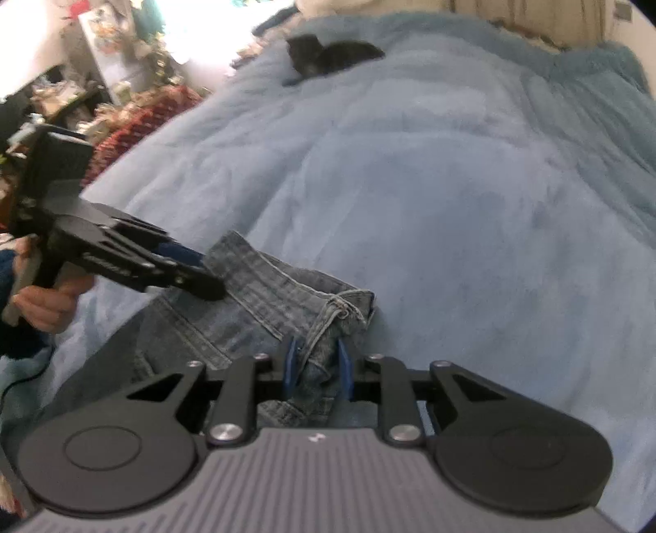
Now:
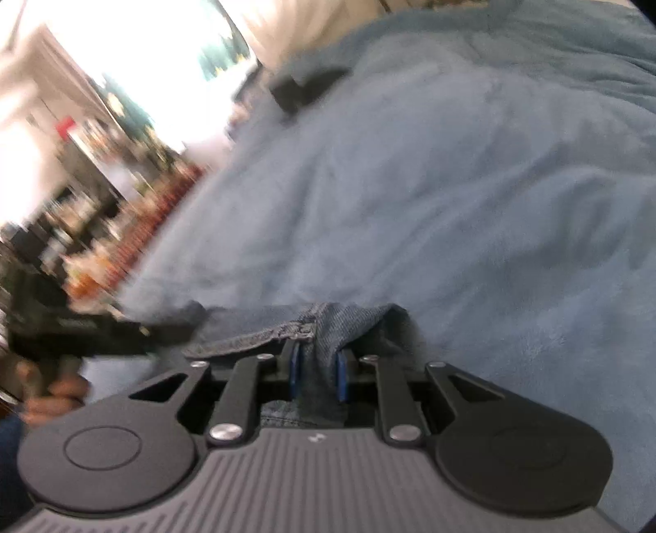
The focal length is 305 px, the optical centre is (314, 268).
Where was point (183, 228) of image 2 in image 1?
[126, 177]
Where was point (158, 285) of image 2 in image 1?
hidden
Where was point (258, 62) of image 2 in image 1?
[295, 5]
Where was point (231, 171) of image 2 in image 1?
[202, 122]
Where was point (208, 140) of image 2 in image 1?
[213, 62]
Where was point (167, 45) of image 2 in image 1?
out of view
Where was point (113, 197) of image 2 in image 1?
[98, 91]
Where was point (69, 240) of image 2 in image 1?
[42, 123]
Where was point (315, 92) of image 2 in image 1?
[334, 61]
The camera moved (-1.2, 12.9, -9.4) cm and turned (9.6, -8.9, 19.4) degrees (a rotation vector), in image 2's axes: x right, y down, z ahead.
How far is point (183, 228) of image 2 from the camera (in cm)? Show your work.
Match in image 1: (126, 177)
Lens distortion: too large to triangulate
Depth by eye ~ 70.6 cm
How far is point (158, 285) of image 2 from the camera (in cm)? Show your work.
Match in image 1: hidden, so can't triangulate
Depth by eye ~ 53.7 cm
